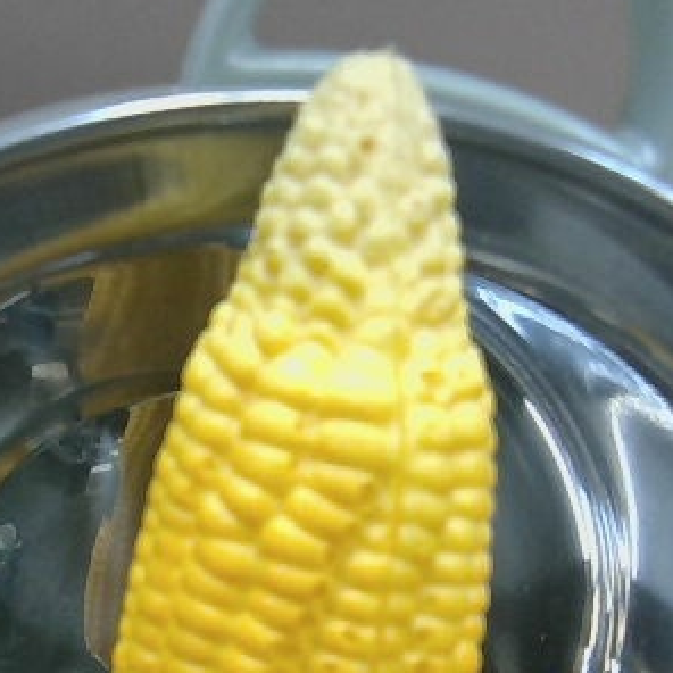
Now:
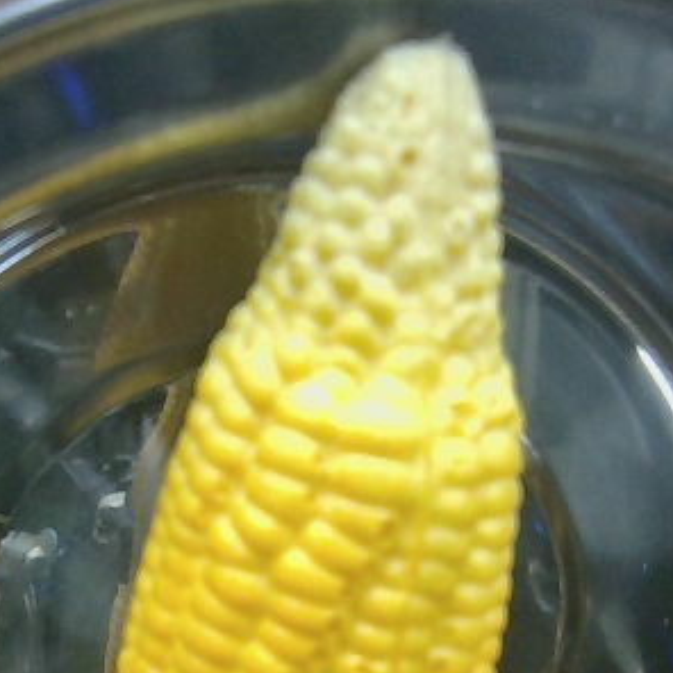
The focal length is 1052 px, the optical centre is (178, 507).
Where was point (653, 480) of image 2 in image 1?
[532, 522]
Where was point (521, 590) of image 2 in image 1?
hidden
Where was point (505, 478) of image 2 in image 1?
moved
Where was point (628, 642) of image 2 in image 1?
[508, 658]
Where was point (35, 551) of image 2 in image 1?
out of view
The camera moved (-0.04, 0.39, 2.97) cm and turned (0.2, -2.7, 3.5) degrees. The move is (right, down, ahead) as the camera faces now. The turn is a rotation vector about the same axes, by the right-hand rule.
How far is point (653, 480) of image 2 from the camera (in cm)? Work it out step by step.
In image 1: (532, 522)
Lens distortion: small
Without the rotation = (532, 522) rotated by (-0.2, 2.7, -3.5) degrees = (588, 502)
Parallax in x = 588 − 653 = -65 px
Pixels from centre = 588 − 178 = 410 px
Depth = (focal length × move right − pixels from centre × move ahead) / parallax = (1052 × (-0.04) − 410 × 2.97) / (-65) = (-42.08 − 1217.7) / (-65) = -1259.78 / (-65) = 19.4 cm
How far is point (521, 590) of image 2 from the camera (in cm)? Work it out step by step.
In image 1: hidden, so can't triangulate
Depth ≈ 22.7 cm
